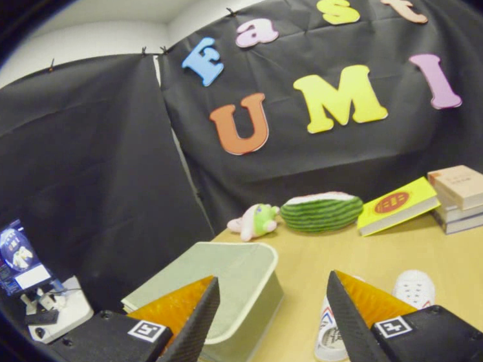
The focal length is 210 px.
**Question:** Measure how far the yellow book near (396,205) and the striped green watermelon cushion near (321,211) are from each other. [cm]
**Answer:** 25.0cm

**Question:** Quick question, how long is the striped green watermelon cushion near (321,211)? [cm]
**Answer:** 28.4cm

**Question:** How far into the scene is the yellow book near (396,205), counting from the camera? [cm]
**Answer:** 56.5cm

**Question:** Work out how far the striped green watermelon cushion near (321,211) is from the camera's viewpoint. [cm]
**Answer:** 65.7cm

